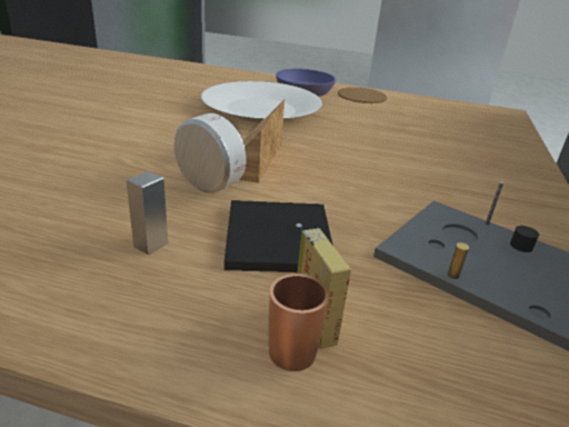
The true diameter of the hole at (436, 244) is 1.6 cm.
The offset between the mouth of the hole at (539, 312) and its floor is 0.4 cm.
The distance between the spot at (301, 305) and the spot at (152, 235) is 16.2 cm.
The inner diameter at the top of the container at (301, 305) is 3.5 cm.
